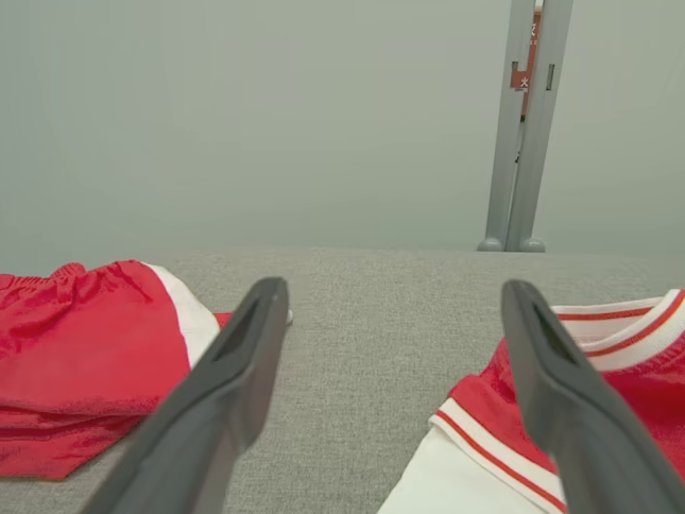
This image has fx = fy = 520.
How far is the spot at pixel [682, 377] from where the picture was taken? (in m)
0.217
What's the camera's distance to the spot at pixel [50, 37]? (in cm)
69.6
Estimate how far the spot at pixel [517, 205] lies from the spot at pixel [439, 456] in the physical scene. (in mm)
582
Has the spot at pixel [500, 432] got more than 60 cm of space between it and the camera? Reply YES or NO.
NO.
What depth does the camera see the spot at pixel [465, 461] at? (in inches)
9.8
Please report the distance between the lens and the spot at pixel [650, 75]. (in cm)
66.7
